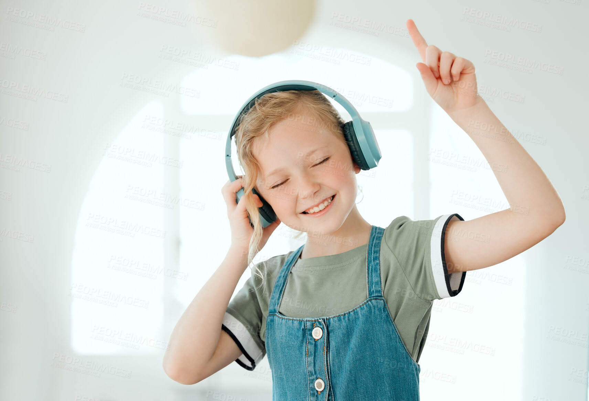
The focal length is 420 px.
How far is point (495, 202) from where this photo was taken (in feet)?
5.80

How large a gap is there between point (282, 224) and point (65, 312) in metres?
1.10

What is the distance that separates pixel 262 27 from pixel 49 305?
1.61 metres

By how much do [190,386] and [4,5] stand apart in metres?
1.97

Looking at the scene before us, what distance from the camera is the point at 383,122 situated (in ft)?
6.10

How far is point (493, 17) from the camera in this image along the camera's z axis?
1.77 metres

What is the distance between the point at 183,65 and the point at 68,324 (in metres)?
1.33

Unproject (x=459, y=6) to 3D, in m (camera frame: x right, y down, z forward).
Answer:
(0.70, -0.82, 1.79)

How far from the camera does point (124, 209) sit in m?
1.96

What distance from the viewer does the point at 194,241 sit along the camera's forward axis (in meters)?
1.95

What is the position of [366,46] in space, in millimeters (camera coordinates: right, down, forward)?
(319, -681, 1860)

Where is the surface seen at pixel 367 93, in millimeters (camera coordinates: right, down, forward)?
(325, -476, 1871)

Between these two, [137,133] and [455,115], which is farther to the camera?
[137,133]

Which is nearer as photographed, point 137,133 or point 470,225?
point 470,225

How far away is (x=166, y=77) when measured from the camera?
1965mm

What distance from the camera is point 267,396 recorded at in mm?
1898

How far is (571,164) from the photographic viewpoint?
1.72 metres

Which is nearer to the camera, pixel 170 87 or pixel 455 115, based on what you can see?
pixel 455 115

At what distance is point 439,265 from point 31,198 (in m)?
1.94

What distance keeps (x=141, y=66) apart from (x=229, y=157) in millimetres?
1307

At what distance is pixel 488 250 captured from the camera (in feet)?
2.32
